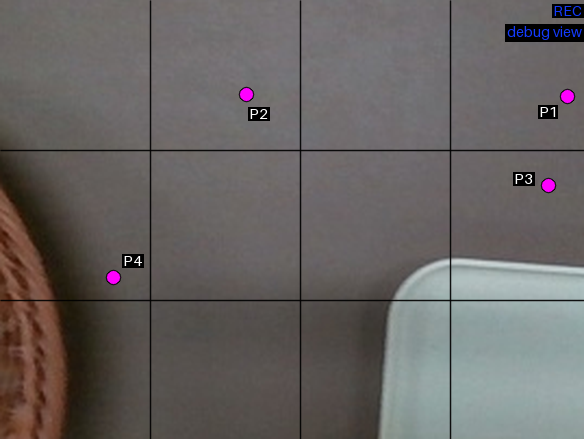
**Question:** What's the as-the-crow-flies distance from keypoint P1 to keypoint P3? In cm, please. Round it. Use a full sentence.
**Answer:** distance from keypoint P1 to keypoint P3 is roughly 4 centimeters

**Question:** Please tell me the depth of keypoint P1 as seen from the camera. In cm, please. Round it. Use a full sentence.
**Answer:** The distance from the camera to keypoint P1 comes out to 41 centimeters.

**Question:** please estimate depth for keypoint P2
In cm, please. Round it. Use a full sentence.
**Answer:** From the viewpoint of this photo, keypoint P2 is 43 centimeters away.

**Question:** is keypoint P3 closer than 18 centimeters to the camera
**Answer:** No

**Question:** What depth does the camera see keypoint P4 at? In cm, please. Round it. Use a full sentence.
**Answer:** The camera sees keypoint P4 at a depth of 44 centimeters.

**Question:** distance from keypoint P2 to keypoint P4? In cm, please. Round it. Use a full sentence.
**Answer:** The Euclidean distance from keypoint P2 to keypoint P4 measures 12 centimeters.

